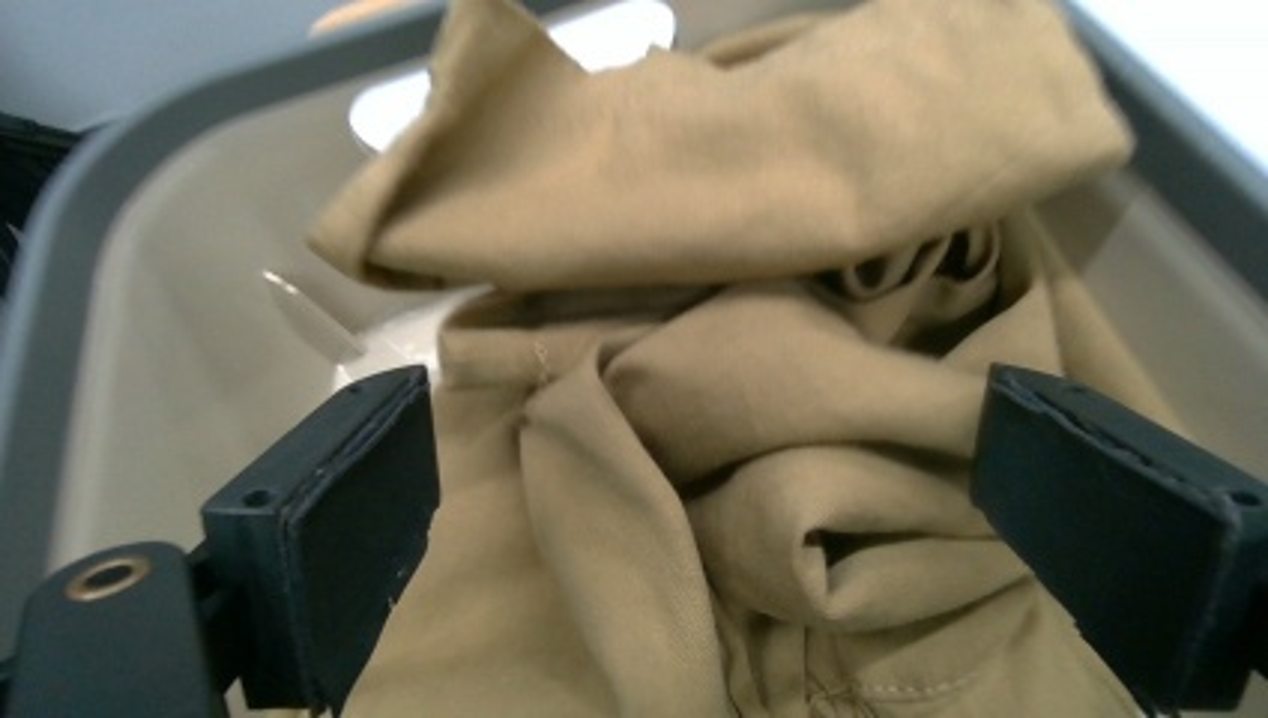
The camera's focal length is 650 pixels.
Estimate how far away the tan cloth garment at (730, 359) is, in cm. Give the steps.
Physical size ≈ 12.5 cm
Opposite edges: (444, 359), (1128, 359)
Apparent size = 1128 − 444 = 684 px
Depth = focal length × physical size ÷ apparent size = 650 × 12.5 ÷ 684 = 11.9 cm
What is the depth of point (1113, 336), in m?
0.117
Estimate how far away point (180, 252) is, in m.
0.149
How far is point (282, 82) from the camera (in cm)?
14.5
